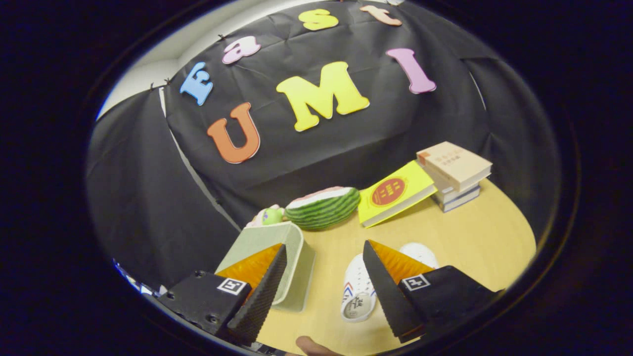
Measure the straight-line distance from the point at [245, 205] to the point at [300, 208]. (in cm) 58.8 centimeters
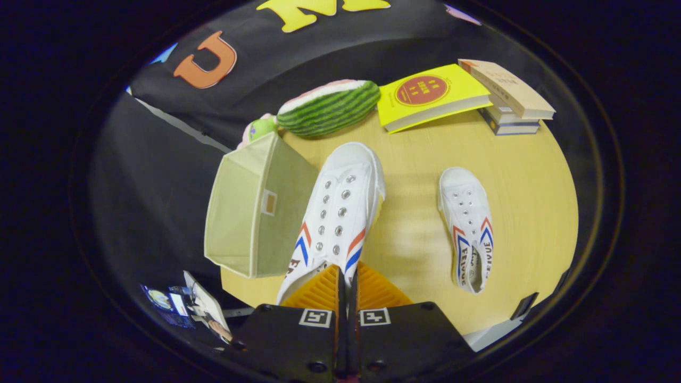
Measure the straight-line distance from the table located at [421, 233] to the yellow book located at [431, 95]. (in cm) 33.5 centimeters
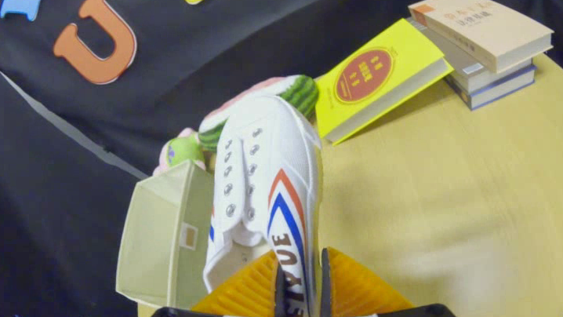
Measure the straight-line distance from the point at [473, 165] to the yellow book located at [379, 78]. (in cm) 22.8 centimeters
